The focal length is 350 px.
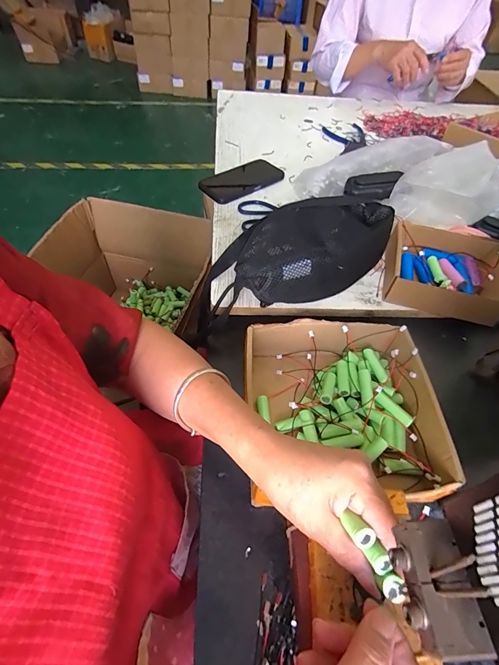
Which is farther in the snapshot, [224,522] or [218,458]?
[218,458]

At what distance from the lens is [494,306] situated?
1.546 feet

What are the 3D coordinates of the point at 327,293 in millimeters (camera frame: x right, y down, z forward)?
(114, -56, 507)

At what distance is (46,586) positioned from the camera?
0.626ft

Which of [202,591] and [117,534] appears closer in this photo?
[117,534]

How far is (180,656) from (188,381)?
0.266m

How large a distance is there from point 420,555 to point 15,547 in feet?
0.692

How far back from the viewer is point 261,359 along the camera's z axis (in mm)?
482

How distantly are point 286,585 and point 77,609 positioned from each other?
7.88 inches

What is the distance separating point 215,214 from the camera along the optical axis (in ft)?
2.071

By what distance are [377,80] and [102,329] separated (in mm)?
1278

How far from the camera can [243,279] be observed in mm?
460

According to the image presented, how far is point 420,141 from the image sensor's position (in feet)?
2.366

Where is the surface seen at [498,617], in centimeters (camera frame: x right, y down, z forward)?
(10.0, 11.4, 14.0)

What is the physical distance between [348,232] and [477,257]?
223 millimetres

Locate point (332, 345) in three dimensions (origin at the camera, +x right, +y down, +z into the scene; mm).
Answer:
(109, 17, 459)

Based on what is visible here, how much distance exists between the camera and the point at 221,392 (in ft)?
0.993

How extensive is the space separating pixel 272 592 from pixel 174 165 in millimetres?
2585

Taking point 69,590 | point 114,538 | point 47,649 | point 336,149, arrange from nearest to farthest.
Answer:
1. point 47,649
2. point 69,590
3. point 114,538
4. point 336,149

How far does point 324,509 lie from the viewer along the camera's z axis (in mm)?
233

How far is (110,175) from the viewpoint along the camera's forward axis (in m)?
2.347

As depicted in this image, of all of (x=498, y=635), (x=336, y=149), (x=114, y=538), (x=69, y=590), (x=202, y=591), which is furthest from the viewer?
(x=336, y=149)

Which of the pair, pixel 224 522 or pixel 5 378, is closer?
pixel 5 378
